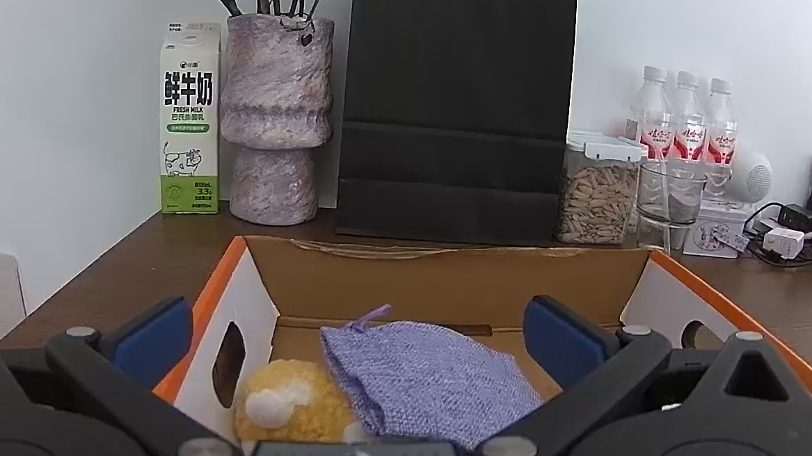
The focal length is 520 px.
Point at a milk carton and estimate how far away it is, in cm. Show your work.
Pixel: (190, 46)
Edge pixels: (188, 212), (191, 23)
Size in pixels = sqrt((191 - 188)^2 + (212 - 23)^2) = 189 px
Physical size ≈ 23.3 cm
Distance from the camera = focal length * physical size / size in pixels = 520 * 23.3 / 189 = 64.1 cm
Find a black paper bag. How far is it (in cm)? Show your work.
Pixel: (458, 90)
Edge pixels: (346, 88), (568, 106)
Size in pixels = sqrt((568 - 346)^2 + (106 - 88)^2) = 223 px
Physical size ≈ 25.0 cm
Distance from the camera = focal length * physical size / size in pixels = 520 * 25.0 / 223 = 58.3 cm
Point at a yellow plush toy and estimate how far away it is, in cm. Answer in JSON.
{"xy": [287, 401], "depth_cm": 21.8}
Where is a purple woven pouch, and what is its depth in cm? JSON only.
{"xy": [411, 379], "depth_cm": 21.6}
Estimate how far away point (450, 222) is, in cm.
58.8
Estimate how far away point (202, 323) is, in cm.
25.0
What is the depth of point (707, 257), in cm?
55.4
